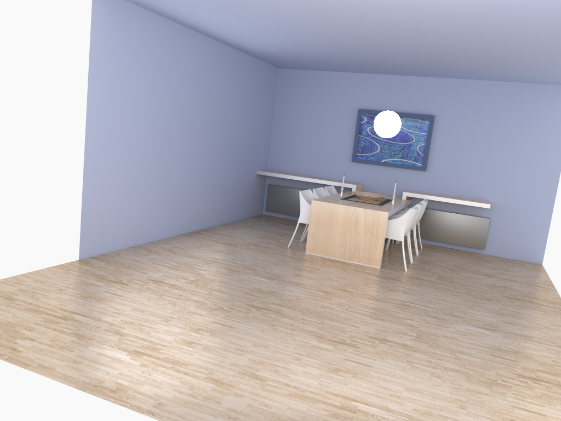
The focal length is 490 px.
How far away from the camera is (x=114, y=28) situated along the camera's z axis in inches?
196

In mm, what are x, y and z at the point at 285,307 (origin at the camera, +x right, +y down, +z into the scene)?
(46, 864, 4316)

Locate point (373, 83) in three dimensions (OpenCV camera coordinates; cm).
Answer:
(157, -215, 820)

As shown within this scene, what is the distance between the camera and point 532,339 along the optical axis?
167 inches

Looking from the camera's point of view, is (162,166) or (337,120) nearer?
(162,166)

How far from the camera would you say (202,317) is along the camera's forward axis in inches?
153

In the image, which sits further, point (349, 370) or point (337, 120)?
point (337, 120)

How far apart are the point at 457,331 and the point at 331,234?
2.37 metres

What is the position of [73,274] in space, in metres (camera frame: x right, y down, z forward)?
(-1.94, 0.60, 4.57)

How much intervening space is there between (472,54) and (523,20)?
1.63 m

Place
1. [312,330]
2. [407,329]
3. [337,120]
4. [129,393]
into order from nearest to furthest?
[129,393] → [312,330] → [407,329] → [337,120]

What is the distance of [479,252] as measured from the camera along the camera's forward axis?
25.7 ft

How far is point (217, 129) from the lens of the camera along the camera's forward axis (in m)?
7.19

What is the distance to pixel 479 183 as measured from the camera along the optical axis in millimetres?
7718

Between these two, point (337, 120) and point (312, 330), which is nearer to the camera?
point (312, 330)

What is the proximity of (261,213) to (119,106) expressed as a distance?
4348mm

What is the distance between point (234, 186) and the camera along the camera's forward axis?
7986 millimetres

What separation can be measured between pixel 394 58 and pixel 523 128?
96.8 inches

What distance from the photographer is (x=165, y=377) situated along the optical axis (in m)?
2.90

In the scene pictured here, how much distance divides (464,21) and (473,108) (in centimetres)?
355

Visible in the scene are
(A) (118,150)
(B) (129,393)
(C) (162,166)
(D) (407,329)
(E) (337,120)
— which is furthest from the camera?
(E) (337,120)

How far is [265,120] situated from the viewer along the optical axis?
8694 millimetres

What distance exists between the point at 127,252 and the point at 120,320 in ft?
6.47
